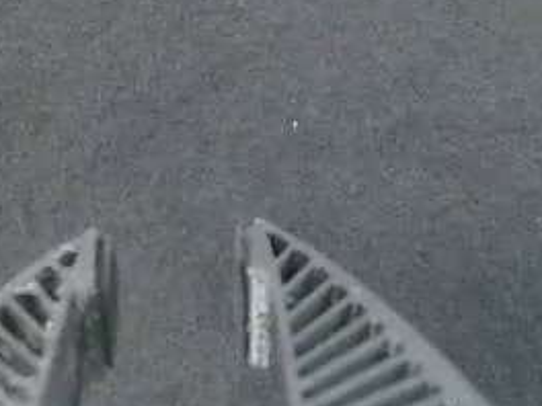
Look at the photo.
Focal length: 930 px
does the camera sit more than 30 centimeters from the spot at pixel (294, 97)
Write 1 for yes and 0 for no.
0
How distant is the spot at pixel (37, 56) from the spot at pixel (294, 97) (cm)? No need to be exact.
7 centimeters
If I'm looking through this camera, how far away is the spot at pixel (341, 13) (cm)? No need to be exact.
25 centimeters
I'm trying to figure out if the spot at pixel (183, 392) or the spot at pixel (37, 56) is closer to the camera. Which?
The spot at pixel (183, 392)
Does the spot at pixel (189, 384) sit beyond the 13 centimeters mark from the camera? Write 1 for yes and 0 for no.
1
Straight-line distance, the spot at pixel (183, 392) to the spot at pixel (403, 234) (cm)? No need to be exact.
6 centimeters
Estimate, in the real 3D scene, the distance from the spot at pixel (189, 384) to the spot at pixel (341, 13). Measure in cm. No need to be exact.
11 centimeters
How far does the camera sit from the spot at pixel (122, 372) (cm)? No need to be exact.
20 centimeters
